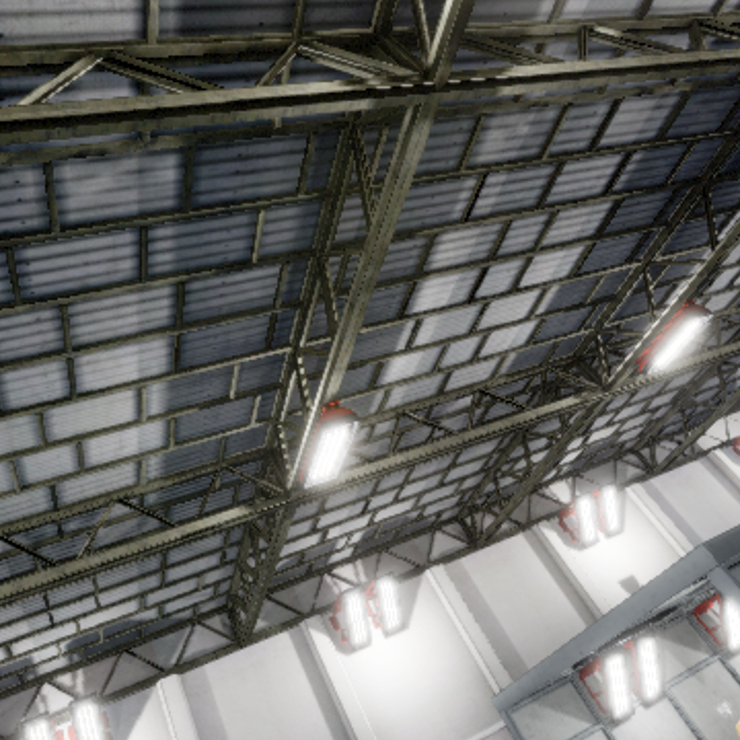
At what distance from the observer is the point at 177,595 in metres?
15.5

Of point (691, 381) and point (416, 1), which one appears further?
point (691, 381)

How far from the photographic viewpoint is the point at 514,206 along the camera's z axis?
10191 millimetres

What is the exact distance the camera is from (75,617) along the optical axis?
1367cm

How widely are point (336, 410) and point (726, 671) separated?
1421cm

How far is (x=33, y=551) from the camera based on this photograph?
9.68 metres

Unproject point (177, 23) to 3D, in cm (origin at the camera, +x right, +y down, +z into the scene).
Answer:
(-170, -307, 536)

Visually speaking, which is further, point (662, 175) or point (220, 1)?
point (662, 175)

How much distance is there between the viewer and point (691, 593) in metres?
13.5

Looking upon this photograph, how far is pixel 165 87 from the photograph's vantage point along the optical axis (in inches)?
200

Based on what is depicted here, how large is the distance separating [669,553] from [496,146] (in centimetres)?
1772

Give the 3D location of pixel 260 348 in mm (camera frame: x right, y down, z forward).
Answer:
(-1691, -355, 9680)

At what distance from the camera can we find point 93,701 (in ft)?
47.1

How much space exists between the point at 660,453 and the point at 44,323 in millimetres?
23054

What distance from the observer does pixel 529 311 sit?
13.1m

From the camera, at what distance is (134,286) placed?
735 centimetres

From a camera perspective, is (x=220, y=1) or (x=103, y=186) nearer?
(x=220, y=1)

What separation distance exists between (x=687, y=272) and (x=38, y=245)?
44.7ft

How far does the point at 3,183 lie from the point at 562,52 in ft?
21.8

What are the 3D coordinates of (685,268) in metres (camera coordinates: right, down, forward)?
(6.51, -2.27, 15.17)

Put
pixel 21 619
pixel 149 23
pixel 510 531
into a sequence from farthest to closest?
pixel 510 531 → pixel 21 619 → pixel 149 23

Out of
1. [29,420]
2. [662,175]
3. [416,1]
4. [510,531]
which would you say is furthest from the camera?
[510,531]

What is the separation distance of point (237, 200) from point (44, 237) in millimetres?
2180
